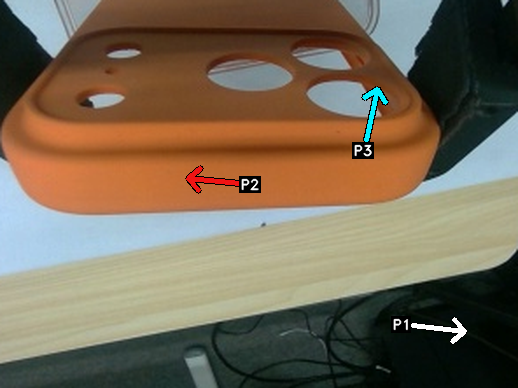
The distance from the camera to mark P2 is 6 centimetres.
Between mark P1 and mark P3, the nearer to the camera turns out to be mark P3.
